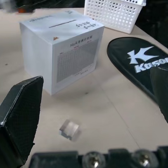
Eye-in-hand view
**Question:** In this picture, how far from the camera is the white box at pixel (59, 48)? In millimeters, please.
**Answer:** Along the camera's viewing axis, the white box at pixel (59, 48) is 321 millimeters out.

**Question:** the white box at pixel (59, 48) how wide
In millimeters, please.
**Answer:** Edge to edge, the white box at pixel (59, 48) spans 197 millimeters.

